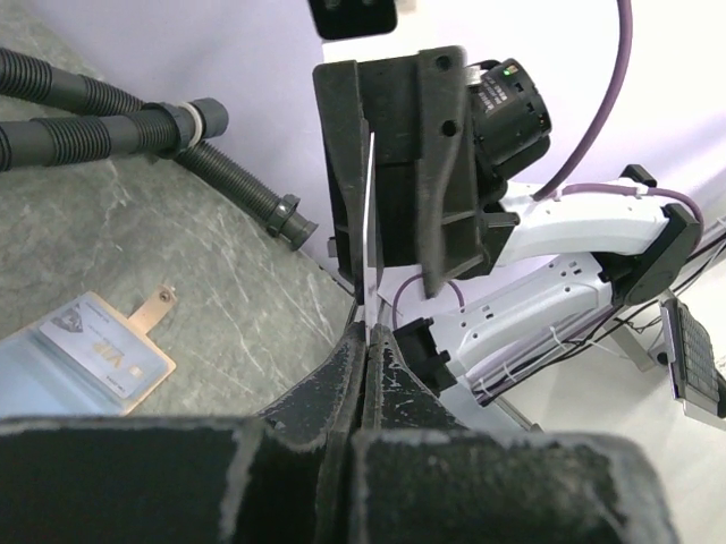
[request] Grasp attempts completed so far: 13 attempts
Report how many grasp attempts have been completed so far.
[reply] 13 grasp attempts have been completed so far.
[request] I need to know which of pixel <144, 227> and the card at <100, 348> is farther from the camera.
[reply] pixel <144, 227>
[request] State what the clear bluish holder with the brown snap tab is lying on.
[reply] It is lying on a grey-green surface with pale, marble-like veins.
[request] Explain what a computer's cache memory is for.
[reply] Cache memory keeps frequently used data close to the processor so it can be reached faster than from main memory.
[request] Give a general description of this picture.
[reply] A gripper's dark fingers point toward a white robot arm with a black gripper, beside a marbled grey-green surface holding black hoses and a clear bluish card holder.
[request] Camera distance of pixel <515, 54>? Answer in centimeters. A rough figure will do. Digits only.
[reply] 66
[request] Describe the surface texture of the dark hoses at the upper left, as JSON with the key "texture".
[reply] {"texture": "ribbed"}
